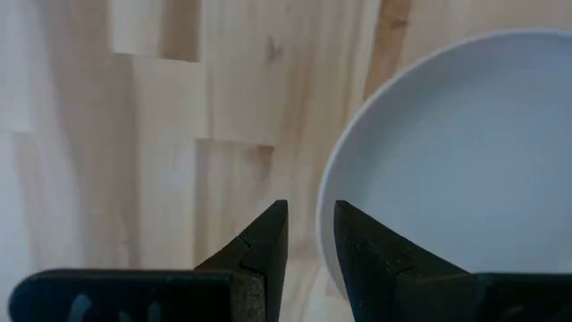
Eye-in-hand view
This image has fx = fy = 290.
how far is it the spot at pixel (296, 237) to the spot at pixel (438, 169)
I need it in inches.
approximately 3.8 inches
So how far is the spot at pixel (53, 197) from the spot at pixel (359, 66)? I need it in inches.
approximately 7.6 inches
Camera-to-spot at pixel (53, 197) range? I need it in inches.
approximately 6.7 inches
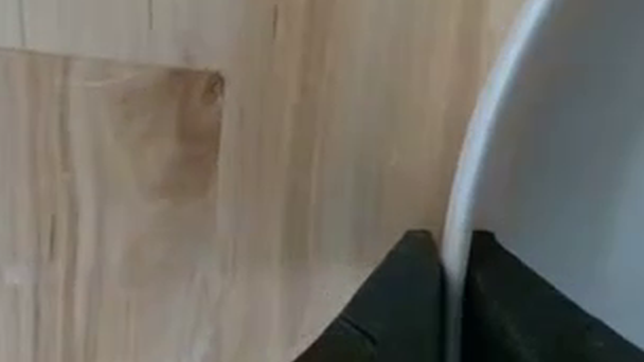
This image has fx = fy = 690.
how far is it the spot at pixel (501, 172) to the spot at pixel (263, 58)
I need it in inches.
approximately 1.6 inches
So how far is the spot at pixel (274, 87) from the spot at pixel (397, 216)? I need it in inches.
approximately 1.2 inches
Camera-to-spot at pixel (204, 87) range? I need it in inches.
approximately 4.2 inches
